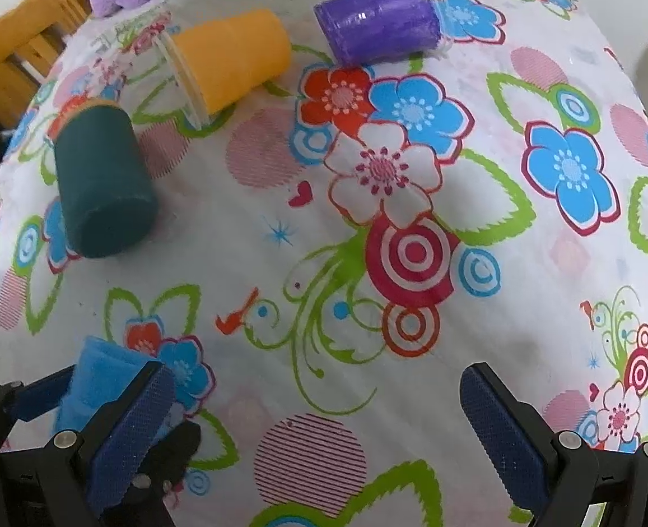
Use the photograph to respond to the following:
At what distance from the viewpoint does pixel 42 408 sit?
128 mm

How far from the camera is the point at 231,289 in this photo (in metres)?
0.19

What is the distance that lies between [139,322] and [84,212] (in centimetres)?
7.7

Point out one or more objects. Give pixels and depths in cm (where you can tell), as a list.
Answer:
- blue cup (104,378): 13.4 cm
- wooden chair (12,52)

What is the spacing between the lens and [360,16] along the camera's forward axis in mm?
180

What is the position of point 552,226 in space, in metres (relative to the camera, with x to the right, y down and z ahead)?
(0.138, -0.023, 0.174)

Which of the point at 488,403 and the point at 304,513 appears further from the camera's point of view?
the point at 304,513

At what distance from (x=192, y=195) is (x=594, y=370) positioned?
0.899 feet

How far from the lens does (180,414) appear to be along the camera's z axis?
173 millimetres

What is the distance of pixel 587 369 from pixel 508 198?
11.3 cm

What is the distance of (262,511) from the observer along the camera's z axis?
0.496ft

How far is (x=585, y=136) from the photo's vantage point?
0.19 meters

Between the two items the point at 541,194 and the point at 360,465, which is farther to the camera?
the point at 541,194

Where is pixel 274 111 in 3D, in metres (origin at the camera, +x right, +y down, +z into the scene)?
(-0.035, -0.107, 0.225)

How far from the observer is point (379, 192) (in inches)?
7.72

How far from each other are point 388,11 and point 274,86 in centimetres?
10.2

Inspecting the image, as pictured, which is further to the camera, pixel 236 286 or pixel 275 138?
pixel 275 138

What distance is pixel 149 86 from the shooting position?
0.26 meters
